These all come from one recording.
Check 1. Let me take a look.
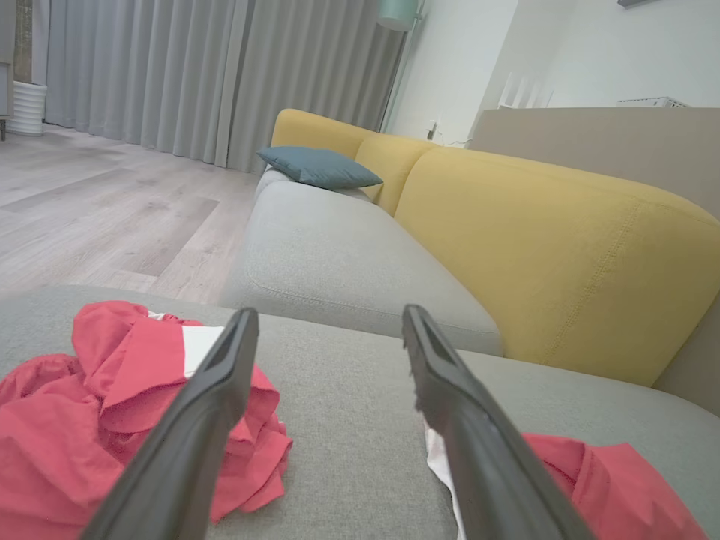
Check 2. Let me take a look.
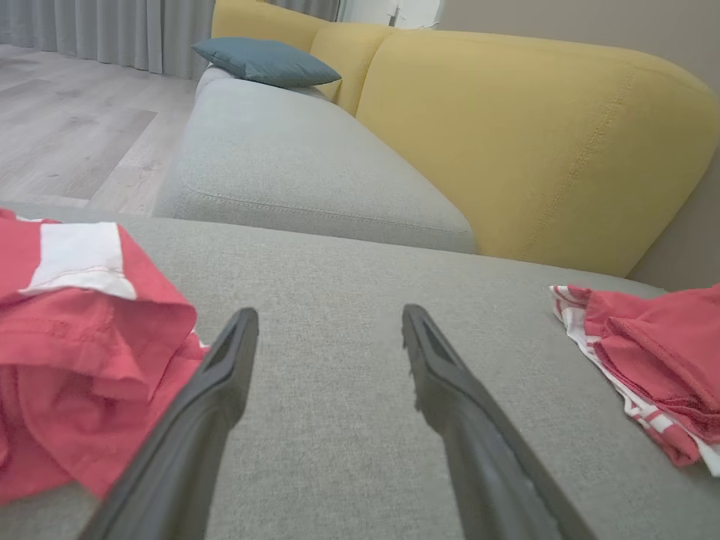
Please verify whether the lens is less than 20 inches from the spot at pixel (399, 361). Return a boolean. true
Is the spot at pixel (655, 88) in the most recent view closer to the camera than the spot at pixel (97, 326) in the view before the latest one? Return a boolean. false
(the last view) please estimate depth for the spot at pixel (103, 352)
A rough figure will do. 5 inches
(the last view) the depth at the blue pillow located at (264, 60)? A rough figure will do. 56 inches
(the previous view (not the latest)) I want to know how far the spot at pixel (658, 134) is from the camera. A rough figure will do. 38 inches
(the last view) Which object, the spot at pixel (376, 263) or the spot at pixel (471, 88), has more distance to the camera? the spot at pixel (471, 88)
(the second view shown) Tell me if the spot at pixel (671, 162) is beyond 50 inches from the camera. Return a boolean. false
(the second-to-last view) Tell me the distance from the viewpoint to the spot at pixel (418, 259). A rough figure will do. 38 inches
